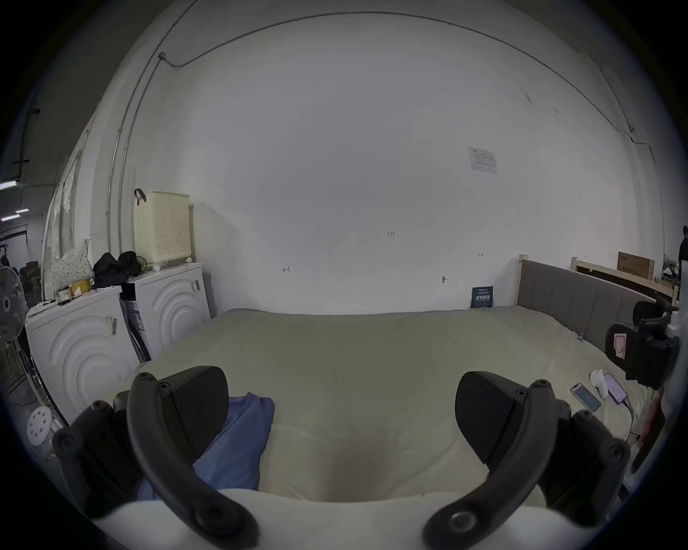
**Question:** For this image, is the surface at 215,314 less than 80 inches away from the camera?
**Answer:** yes

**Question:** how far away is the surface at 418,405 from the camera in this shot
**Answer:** 18.1 inches

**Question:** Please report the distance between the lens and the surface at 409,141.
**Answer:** 40.2 inches

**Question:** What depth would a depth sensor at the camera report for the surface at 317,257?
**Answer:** 47.4 inches

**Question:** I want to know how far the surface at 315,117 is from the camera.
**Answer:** 40.3 inches

